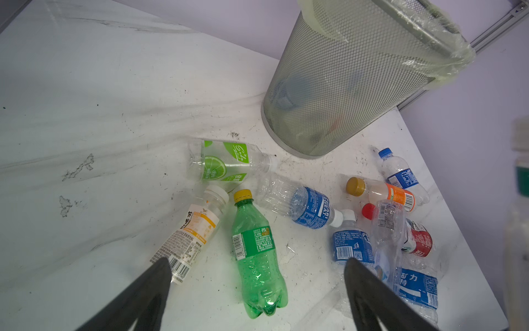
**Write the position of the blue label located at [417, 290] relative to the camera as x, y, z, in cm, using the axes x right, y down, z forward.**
(27.8, 21.0, 32.6)

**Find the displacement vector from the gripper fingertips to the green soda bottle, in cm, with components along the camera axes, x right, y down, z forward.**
(0.8, 10.7, 14.1)

